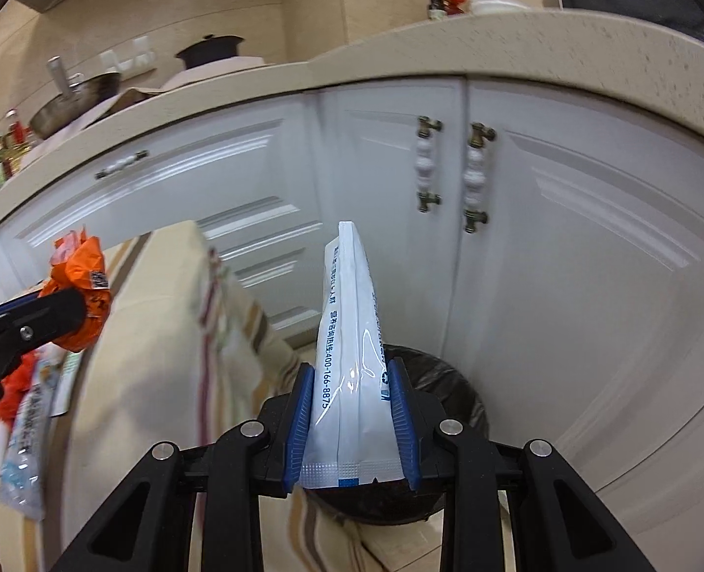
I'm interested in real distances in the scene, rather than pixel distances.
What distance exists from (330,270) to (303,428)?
89 mm

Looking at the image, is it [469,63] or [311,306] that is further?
[311,306]

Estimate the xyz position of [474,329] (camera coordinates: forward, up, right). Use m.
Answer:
(0.391, -0.059, 0.169)

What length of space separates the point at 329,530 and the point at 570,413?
322 millimetres

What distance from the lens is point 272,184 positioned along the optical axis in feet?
2.017

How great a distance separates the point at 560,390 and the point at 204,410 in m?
0.357

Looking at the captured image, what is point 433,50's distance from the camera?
8.93 inches

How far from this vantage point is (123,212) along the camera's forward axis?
1.548 ft

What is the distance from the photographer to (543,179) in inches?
8.62

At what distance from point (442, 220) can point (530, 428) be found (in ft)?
1.005

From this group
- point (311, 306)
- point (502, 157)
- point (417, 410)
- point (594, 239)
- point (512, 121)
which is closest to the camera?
point (417, 410)

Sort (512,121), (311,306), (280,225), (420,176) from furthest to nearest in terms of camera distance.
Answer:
(311,306) > (280,225) > (420,176) > (512,121)

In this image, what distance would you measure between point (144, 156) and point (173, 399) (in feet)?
1.595

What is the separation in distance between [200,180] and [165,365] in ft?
1.541

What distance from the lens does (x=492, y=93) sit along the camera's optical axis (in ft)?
0.736

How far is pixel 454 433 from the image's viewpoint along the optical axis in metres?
0.073

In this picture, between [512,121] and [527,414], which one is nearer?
[512,121]

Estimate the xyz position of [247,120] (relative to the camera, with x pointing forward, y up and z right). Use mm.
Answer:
(510, 332, -207)

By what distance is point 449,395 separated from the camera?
16.28 inches

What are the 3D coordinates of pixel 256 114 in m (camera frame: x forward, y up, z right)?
(0.513, 0.344, -0.189)

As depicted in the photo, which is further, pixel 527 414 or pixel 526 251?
pixel 527 414

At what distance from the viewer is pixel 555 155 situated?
0.646ft

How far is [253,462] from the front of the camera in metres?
0.066
